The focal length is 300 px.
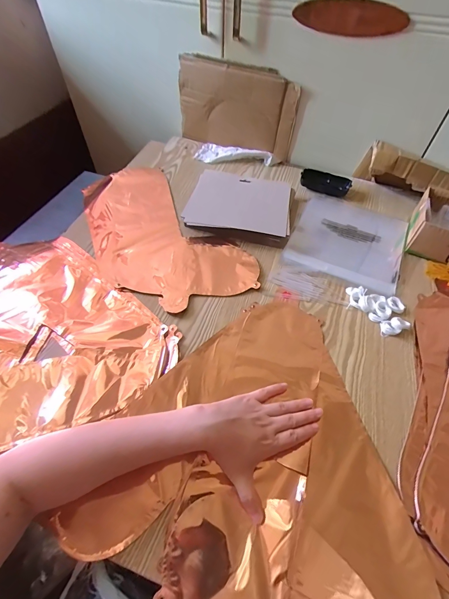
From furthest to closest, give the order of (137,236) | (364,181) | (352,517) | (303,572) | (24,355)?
(364,181) → (137,236) → (24,355) → (352,517) → (303,572)

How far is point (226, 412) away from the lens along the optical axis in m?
0.353

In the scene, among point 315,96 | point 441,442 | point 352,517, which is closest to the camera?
point 352,517

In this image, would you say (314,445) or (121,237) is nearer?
(314,445)

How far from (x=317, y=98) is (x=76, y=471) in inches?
30.75

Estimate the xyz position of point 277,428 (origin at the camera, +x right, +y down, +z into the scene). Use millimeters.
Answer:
(64, 157, 365)

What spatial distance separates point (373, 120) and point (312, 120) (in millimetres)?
130

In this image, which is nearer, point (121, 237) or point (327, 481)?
point (327, 481)

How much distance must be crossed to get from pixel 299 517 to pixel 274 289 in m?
0.317

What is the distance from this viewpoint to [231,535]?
31.7cm

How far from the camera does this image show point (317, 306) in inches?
19.61

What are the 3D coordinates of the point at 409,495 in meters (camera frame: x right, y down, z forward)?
(0.210, 0.223, 0.342)

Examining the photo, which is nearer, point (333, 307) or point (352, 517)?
point (352, 517)

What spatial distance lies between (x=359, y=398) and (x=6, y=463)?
1.363 ft

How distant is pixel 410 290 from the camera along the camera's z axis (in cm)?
52.1

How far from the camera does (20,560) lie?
72.6 centimetres

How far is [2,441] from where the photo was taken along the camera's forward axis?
0.369 m

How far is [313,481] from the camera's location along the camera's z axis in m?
0.348

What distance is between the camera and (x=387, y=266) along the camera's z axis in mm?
563

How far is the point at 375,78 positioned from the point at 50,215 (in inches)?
29.35

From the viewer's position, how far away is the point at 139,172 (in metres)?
0.723

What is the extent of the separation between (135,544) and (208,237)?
479 millimetres

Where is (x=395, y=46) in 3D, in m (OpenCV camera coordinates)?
(0.314, -0.463, 0.552)
